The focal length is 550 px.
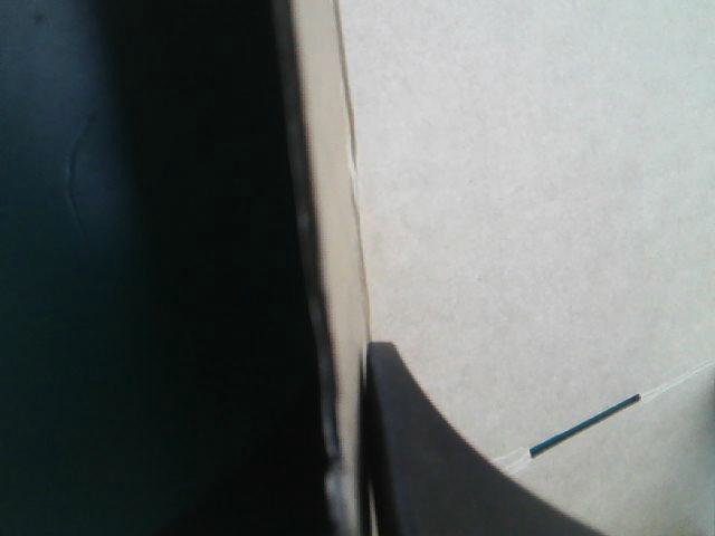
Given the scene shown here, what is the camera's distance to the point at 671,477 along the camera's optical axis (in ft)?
0.789

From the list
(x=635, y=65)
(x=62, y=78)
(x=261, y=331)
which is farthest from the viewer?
(x=635, y=65)

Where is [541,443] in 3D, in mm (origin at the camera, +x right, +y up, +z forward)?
(67, -73, 199)

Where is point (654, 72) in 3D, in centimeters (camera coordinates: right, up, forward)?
(10.3, 5.8, 19.2)

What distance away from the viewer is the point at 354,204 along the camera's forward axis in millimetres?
148

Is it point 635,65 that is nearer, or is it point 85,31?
point 85,31

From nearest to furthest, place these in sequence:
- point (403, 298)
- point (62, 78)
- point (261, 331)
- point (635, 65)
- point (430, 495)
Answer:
point (430, 495), point (62, 78), point (261, 331), point (403, 298), point (635, 65)

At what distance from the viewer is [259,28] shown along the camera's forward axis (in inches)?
4.96

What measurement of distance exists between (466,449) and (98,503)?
97 millimetres

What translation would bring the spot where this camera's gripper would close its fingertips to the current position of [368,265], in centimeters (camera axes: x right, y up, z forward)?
(0.3, 2.5, 3.4)

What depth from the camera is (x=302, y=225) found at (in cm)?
13.8

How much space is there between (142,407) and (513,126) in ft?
0.422

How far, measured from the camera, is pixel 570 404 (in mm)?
202

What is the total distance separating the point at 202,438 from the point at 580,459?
14.6cm

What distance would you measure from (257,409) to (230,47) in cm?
8.9

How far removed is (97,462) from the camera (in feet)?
0.421

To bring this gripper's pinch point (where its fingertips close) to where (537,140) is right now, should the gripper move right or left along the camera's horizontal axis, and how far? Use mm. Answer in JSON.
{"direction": "right", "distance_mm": 56}

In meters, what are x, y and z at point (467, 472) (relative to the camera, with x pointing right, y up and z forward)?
(0.014, -0.030, 0.071)

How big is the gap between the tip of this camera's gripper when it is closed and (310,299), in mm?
31

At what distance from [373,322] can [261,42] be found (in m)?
0.080

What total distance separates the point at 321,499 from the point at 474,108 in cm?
12.4

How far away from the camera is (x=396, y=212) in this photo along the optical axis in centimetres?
15.5

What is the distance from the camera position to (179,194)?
12.5cm

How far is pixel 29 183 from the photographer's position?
0.370 ft

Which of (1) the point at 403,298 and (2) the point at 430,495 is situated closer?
(2) the point at 430,495

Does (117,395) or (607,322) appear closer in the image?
(117,395)

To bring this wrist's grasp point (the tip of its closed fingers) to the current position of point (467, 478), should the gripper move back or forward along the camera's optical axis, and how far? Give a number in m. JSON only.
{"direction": "back", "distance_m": 0.051}
